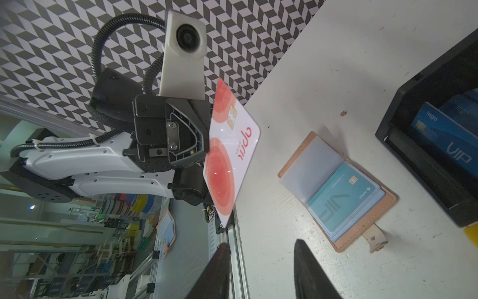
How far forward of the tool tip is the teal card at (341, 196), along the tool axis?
~13.5 cm.
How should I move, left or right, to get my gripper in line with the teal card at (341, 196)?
Right.
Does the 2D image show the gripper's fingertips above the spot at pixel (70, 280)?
Yes.
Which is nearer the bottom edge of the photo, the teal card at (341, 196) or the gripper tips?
The gripper tips.
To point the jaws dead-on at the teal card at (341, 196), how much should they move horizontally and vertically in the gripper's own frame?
13.7 cm to the right, 7.4 cm down.
